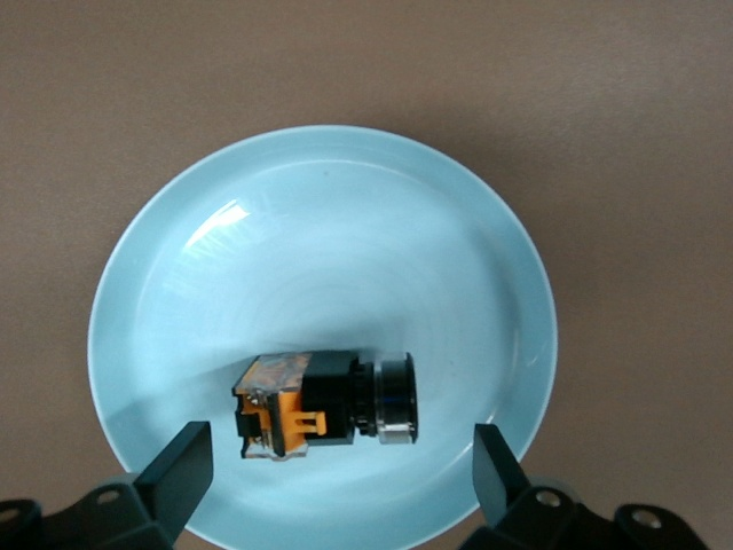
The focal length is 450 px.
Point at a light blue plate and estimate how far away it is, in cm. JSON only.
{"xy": [321, 206], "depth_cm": 17.7}
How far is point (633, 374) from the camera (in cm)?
21.3
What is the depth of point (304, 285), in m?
0.184
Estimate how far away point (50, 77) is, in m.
0.163
